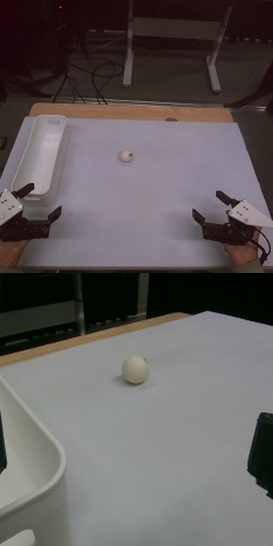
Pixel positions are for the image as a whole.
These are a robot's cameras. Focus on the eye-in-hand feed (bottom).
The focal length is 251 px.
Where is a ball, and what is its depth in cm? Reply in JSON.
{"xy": [135, 370], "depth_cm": 35.4}
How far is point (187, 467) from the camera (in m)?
0.244
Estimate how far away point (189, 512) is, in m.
0.205
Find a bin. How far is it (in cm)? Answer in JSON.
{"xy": [44, 440], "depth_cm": 14.6}
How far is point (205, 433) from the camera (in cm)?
28.3
